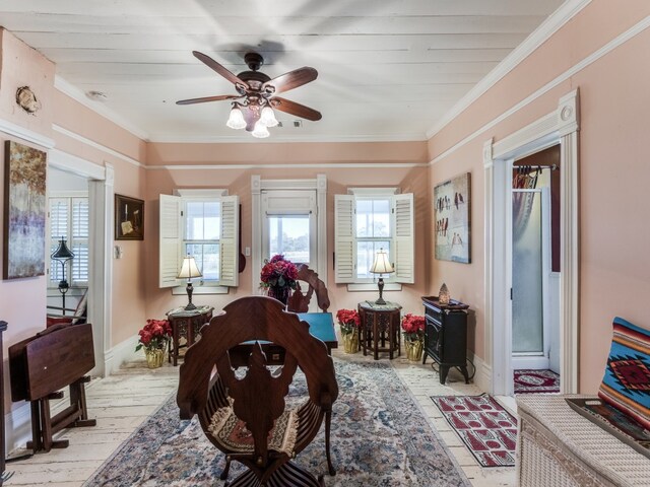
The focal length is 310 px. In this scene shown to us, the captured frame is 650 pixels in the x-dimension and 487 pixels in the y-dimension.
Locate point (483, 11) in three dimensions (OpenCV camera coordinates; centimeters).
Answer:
(102, -149, 200)

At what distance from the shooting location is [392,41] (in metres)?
2.29

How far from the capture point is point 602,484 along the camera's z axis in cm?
113

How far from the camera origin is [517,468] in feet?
5.32

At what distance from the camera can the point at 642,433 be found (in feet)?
4.24

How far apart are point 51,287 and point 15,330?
2.99 m

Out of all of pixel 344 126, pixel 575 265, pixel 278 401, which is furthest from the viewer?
pixel 344 126

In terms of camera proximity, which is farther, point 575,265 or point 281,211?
point 281,211

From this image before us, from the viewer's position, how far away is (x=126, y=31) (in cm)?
216

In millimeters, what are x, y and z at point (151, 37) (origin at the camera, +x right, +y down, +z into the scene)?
(-1237, -1476, 2217)

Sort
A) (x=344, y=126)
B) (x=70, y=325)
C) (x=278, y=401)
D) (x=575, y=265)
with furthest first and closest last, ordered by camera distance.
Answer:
(x=344, y=126)
(x=70, y=325)
(x=575, y=265)
(x=278, y=401)

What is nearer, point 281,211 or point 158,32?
point 158,32

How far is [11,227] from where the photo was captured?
7.09ft

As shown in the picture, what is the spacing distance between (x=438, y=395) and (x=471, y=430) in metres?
0.56

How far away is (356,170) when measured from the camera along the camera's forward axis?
14.3 feet

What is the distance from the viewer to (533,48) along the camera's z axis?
89.1 inches

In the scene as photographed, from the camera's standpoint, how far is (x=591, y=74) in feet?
5.90

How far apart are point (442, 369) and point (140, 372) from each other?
3228 mm

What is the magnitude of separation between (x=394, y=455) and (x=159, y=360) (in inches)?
110

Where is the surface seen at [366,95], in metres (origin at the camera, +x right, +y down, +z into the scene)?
(0.42, -1.51, 3.18)

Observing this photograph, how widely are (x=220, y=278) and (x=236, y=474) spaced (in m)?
2.62

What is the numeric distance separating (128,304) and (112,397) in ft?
4.00
